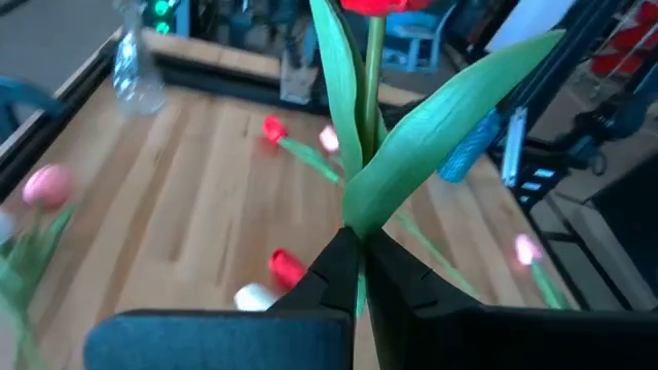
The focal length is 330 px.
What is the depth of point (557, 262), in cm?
52.8
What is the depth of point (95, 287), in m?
0.312
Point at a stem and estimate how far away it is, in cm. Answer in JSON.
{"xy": [371, 135], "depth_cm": 10.6}
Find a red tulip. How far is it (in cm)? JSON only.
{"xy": [275, 130], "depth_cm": 52.2}
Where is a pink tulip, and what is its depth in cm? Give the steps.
Position in the image: (46, 189)
Edge pixels: (47, 164), (47, 208)
Size in pixels = 208 - 164 = 44 px
True size ≈ 4.7 cm
Depth = focal length × true size / size in pixels = 330 × 4.7 / 44 = 35.2 cm
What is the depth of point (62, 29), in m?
2.128
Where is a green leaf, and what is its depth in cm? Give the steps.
Position in the image: (428, 133)
Edge pixels: (426, 100), (463, 136)
Size in pixels = √((463 - 426)² + (136 - 100)²) = 52 px
True size ≈ 1.5 cm
Depth = focal length × true size / size in pixels = 330 × 1.5 / 52 = 9.5 cm
